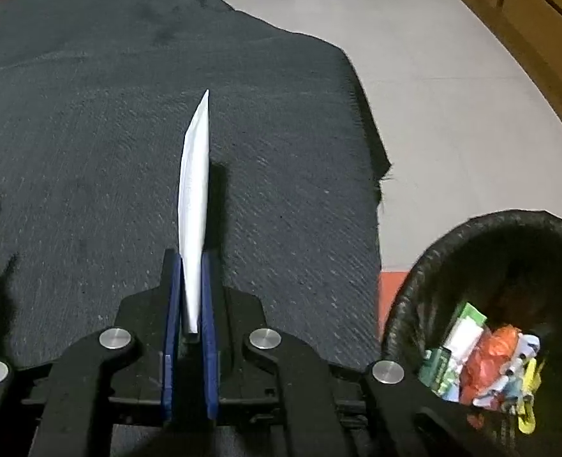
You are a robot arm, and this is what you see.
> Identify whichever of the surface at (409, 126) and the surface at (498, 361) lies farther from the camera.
the surface at (409, 126)
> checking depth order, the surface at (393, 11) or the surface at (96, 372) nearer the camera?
the surface at (96, 372)
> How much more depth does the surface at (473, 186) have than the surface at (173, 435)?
757 mm
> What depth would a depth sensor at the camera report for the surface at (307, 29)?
1245 mm
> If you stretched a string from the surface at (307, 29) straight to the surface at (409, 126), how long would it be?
550 mm
